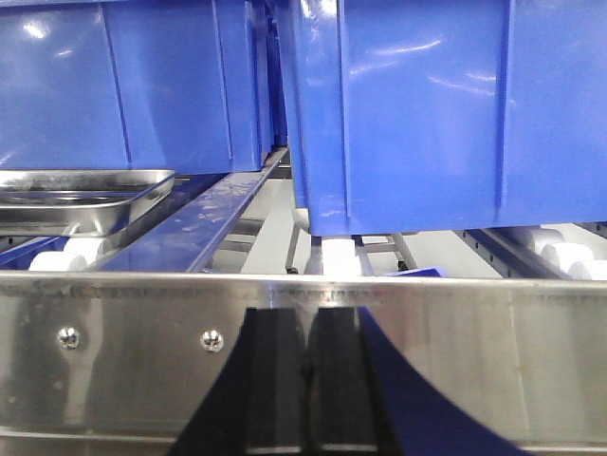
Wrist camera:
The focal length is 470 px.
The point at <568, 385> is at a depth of 20.3cm.
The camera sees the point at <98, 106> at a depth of 46.6cm.
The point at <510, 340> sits 20.4cm from the camera.
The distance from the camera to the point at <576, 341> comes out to 20.4cm.
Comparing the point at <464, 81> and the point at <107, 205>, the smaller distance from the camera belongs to the point at <464, 81>.
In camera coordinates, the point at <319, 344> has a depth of 10.0cm.
